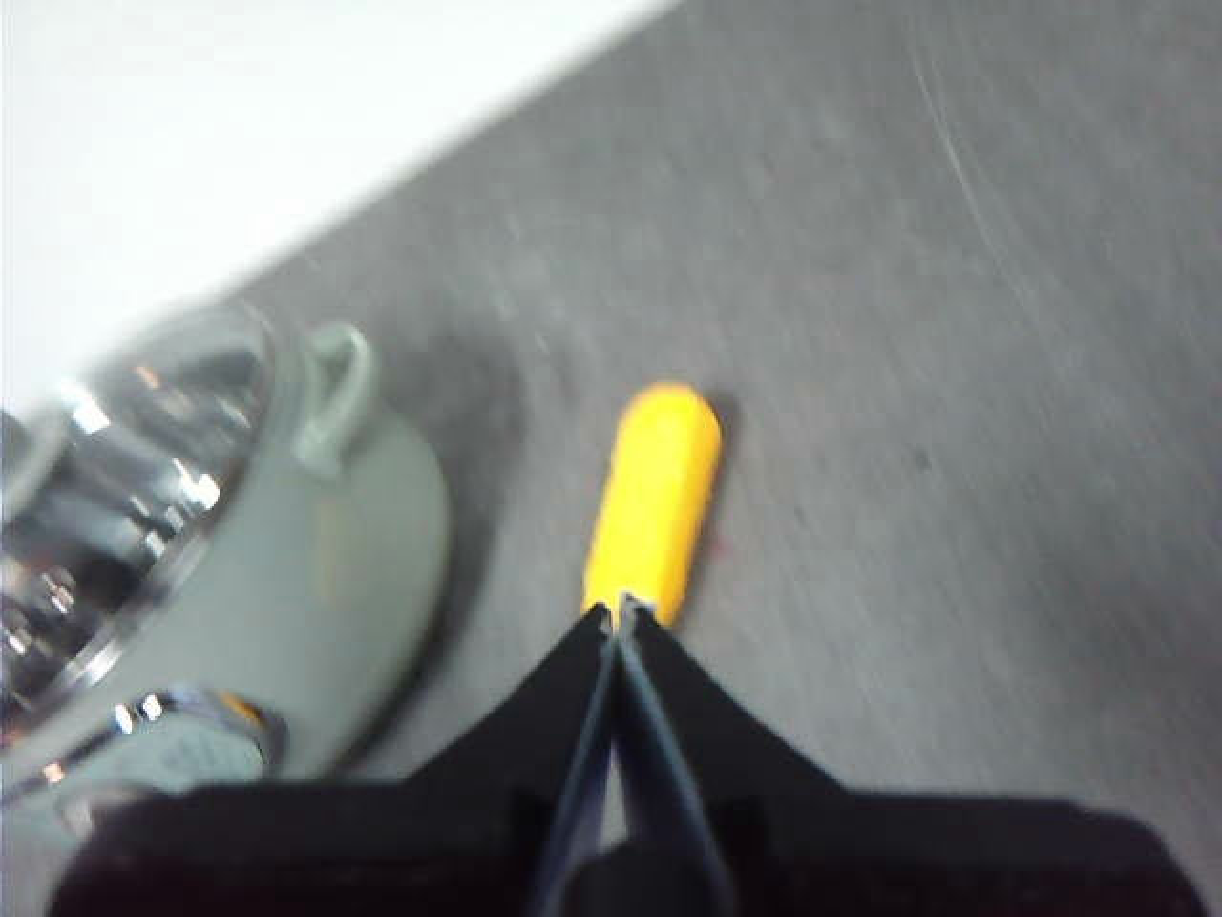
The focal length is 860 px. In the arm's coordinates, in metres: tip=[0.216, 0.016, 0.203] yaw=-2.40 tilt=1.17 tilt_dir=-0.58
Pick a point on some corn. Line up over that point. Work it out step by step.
Corn: pixel (653, 493)
Going straight down, the gripper lands: below the image
Gap right in the image ~ -0.071 m
Gap up in the image ~ 0.164 m
Image right, in the arm's axes = (cos(yaw), sin(yaw)) = (cos(-2.40), sin(-2.40)) = (-0.737, -0.675)
Image up, in the arm's axes = (-sin(yaw), cos(yaw)) = (0.675, -0.737)
Move = gap right * image right + gap up * image up = -0.071 * (-0.737, -0.675) + 0.164 * (0.675, -0.737) = (0.163, -0.073) m
Target = tip + move = (0.216, 0.016) + (0.163, -0.073) = (0.379, -0.057) m
Length of the move = sqrt(0.163**2 + (-0.073)**2) = 0.179 m
Lined up to begin with (within 0.02 m)? 0.179 >= 0.02, so no
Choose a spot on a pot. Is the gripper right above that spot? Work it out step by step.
Pot: pixel (289, 554)
Going straight down, the gripper lands: below the image
Gap right in the image ~ -0.197 m
Gap up in the image ~ 0.134 m
Image right, in the arm's axes = (cos(yaw), sin(yaw)) = (cos(-2.40), sin(-2.40)) = (-0.737, -0.675)
Image up, in the arm's axes = (-sin(yaw), cos(yaw)) = (0.675, -0.737)
Move = gap right * image right + gap up * image up = -0.197 * (-0.737, -0.675) + 0.134 * (0.675, -0.737) = (0.236, 0.034) m
Target = tip + move = (0.216, 0.016) + (0.236, 0.034) = (0.452, 0.050) m
Length of the move = sqrt(0.236**2 + 0.034**2) = 0.238 m
Lined up (within 0.02 m)? 0.238 >= 0.02, so no
